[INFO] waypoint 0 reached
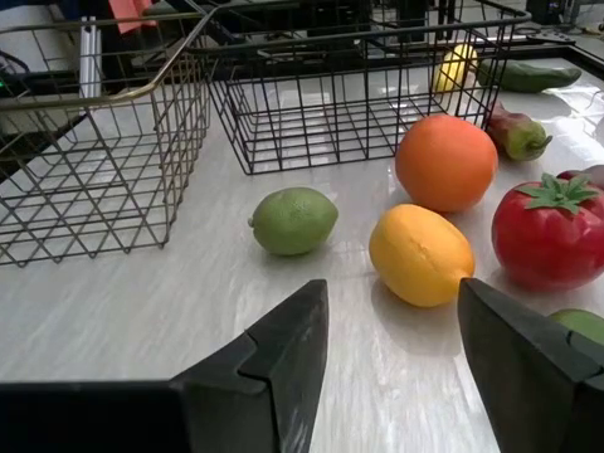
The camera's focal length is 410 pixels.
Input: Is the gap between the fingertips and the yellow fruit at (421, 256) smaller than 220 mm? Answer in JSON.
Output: {"answer": true}
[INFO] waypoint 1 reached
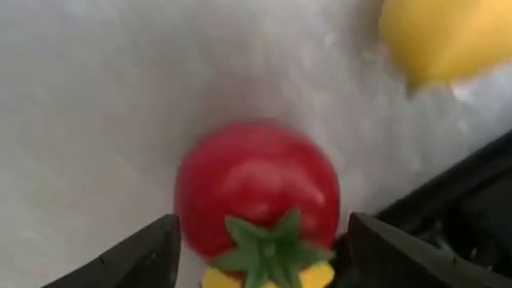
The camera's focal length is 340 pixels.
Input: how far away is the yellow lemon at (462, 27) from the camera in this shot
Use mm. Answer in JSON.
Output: {"answer_mm": 101}
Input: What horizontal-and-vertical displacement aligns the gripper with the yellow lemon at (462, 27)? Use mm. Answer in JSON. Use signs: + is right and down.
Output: {"right_mm": 59, "down_mm": -61}
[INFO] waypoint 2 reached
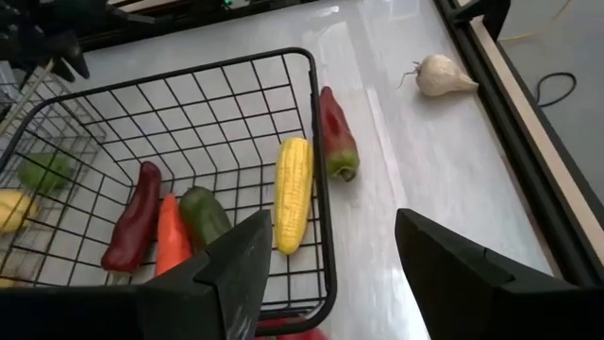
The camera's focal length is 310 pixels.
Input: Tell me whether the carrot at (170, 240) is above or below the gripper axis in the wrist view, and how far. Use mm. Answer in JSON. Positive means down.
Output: {"down_mm": 111}
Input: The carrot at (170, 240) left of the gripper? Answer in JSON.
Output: {"answer": true}
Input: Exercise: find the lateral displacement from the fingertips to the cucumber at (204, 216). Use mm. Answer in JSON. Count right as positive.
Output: {"right_mm": -110}
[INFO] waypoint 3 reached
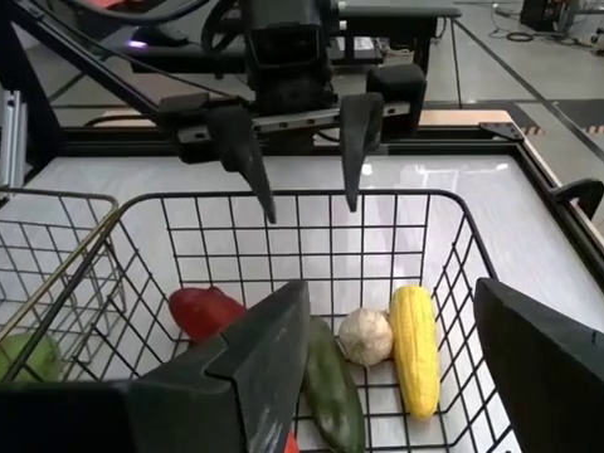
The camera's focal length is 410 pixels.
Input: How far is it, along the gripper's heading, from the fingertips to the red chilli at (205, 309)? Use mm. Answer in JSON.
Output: {"answer_mm": 191}
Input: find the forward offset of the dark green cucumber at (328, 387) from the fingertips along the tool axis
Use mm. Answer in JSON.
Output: {"answer_mm": 155}
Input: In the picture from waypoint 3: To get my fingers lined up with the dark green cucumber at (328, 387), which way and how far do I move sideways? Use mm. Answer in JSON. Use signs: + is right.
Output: {"right_mm": -30}
